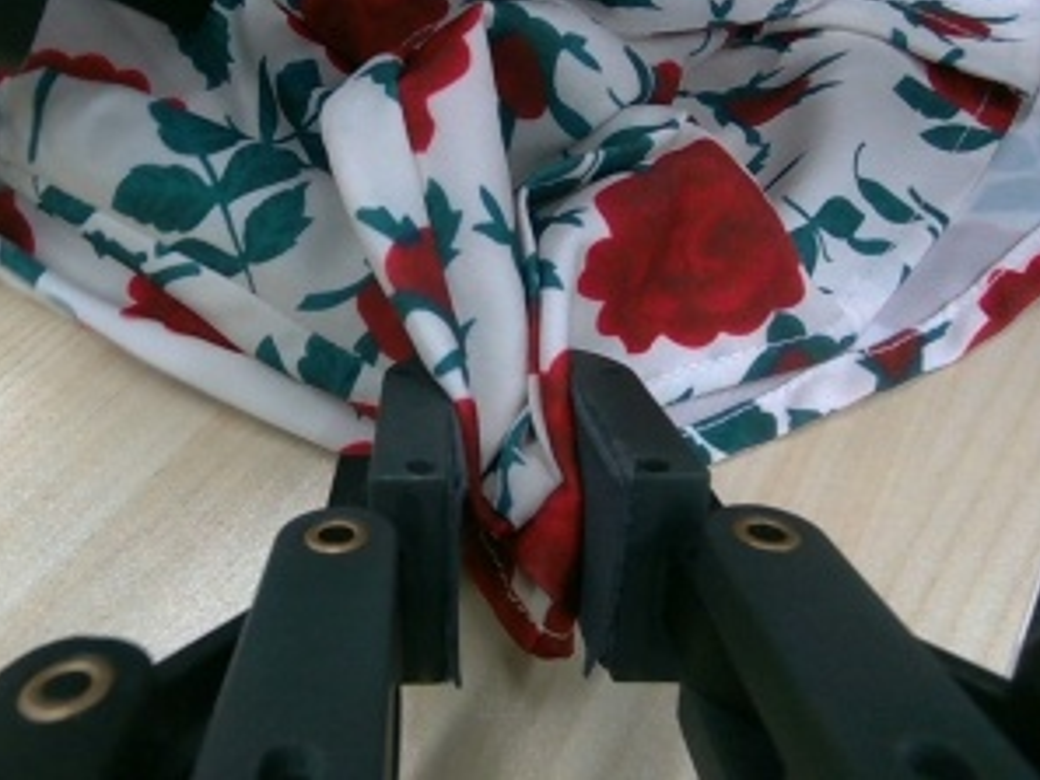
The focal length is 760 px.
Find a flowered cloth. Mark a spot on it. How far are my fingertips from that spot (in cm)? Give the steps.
Where the fingertips would meet: at (505, 411), depth ≈ 11.4 cm
Flowered cloth: at (772, 159), depth ≈ 14.5 cm
Ahead = object depth − fingertip depth = 14.5 − 11.4 = 3.1 cm
Right of the fingertips ≈ 5.4 cm
Down from the fingertips ≈ -4.6 cm
Straight-line distance = √(ahead² + right² + down²) = √(3.1² + 5.4² + (-4.6)²) = 7.7 cm
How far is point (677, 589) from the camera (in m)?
0.074
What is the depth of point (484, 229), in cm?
9.5
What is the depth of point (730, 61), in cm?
16.4
